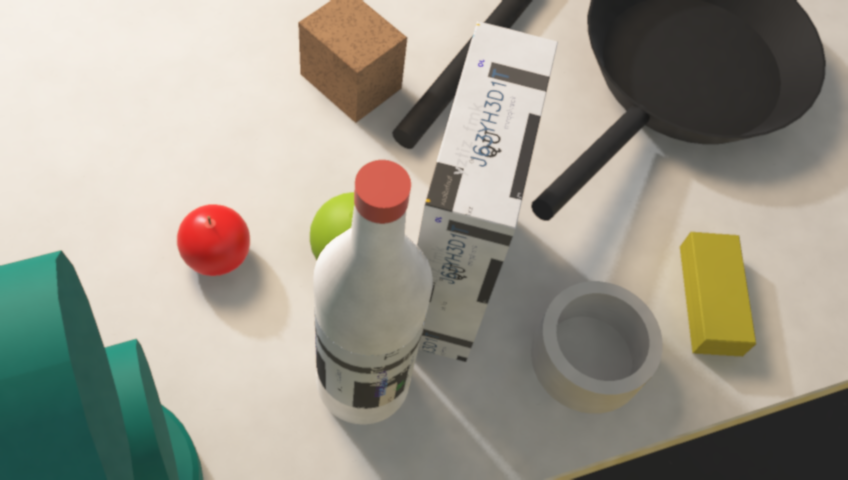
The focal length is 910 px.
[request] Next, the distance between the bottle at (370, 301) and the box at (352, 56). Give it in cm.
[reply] About 32.9 cm.
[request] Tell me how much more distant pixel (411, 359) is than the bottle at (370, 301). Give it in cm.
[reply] About 9.9 cm.
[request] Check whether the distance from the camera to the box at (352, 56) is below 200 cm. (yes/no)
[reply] Yes.
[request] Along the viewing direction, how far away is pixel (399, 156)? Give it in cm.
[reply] About 85.0 cm.
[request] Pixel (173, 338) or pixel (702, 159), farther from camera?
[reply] Pixel (702, 159).
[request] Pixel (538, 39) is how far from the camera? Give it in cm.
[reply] About 63.2 cm.
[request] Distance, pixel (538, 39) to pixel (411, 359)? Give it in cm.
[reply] About 24.1 cm.
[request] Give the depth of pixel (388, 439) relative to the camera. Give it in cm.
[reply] About 72.0 cm.
